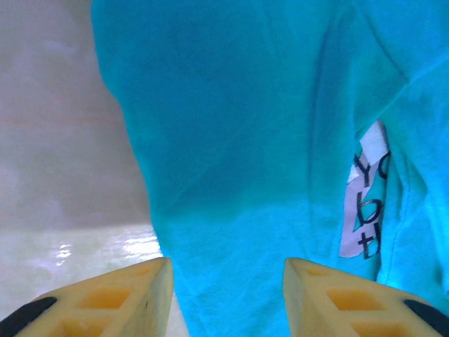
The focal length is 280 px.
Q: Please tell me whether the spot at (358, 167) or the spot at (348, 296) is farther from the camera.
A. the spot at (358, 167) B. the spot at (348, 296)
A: A
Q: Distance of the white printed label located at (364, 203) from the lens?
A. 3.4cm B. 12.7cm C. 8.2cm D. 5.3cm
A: B
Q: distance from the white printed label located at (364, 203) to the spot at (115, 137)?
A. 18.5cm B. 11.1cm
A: B
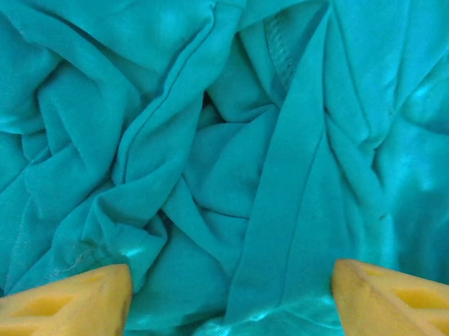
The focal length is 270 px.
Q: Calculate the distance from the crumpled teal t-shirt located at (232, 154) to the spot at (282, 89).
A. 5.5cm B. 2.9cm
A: B
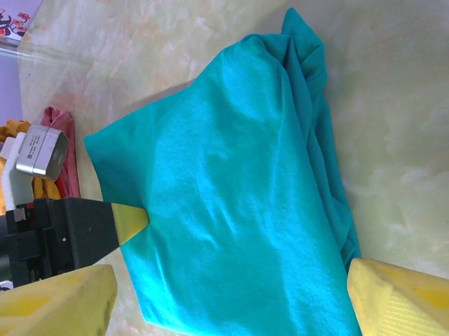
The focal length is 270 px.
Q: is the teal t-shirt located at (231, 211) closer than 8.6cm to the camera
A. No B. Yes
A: A
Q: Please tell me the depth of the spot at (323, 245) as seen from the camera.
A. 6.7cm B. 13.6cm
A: B
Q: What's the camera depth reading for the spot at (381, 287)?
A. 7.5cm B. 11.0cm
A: A
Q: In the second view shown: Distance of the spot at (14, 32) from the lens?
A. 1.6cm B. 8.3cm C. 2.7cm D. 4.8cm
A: B
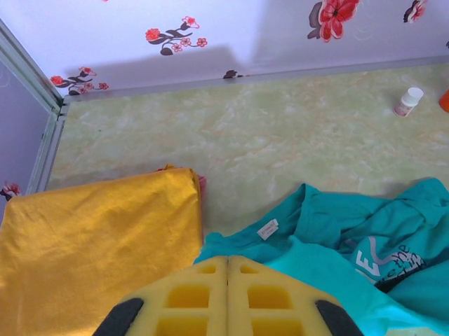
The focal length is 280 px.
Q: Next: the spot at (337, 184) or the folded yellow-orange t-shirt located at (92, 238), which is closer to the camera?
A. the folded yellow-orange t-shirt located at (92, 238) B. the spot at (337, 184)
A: A
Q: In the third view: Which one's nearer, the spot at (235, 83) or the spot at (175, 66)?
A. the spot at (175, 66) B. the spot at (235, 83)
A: B
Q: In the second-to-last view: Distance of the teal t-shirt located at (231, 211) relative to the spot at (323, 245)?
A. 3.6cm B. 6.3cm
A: B
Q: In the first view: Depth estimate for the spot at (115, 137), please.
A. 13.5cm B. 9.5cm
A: B
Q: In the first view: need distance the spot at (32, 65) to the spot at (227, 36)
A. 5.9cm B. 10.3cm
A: A
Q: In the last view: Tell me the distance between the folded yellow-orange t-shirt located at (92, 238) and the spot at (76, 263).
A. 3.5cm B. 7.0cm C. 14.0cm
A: A
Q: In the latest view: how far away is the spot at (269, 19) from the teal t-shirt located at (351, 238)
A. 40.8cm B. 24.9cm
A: A
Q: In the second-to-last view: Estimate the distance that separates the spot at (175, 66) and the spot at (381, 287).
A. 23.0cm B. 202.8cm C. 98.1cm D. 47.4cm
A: A
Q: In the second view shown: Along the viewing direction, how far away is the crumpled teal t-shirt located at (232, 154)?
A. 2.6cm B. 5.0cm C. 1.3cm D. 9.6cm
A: D
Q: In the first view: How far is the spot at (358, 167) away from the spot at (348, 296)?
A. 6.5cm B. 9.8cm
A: A
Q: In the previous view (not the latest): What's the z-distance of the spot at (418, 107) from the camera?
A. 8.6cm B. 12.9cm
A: B
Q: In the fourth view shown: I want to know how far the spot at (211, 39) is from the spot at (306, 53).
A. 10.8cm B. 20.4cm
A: B
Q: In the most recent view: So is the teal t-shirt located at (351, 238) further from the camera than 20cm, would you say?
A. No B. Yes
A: B
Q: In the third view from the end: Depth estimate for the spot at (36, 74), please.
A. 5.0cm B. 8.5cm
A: B
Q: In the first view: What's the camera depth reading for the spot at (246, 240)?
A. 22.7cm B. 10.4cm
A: B
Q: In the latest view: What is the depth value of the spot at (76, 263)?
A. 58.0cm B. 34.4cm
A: B
